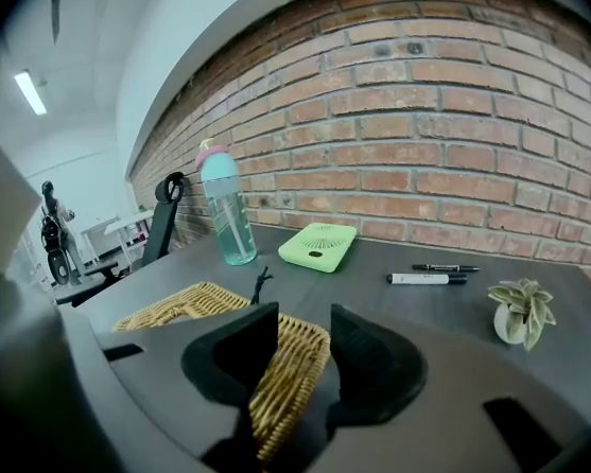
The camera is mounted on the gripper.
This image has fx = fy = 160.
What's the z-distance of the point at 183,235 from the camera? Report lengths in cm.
121.5 centimeters, roughly.
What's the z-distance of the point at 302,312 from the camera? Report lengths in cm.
22.8 centimeters, roughly.
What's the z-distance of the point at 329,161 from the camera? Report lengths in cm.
36.6 centimeters, roughly.
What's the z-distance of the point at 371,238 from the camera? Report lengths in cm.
39.0 centimeters, roughly.
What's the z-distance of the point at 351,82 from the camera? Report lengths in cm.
25.4 centimeters, roughly.
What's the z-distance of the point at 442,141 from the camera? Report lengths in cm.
21.4 centimeters, roughly.
